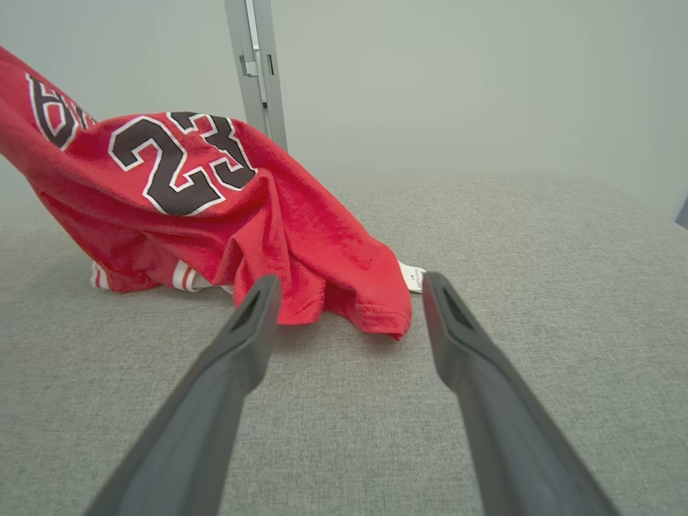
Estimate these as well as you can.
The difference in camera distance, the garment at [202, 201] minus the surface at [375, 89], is -0.471 metres.
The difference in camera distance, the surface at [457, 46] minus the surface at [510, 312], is 0.407 metres.
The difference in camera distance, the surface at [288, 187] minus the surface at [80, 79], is -0.434 metres.
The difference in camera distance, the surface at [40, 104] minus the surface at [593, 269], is -0.087 metres.
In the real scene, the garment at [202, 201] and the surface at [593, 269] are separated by 0.314 metres, point to point.
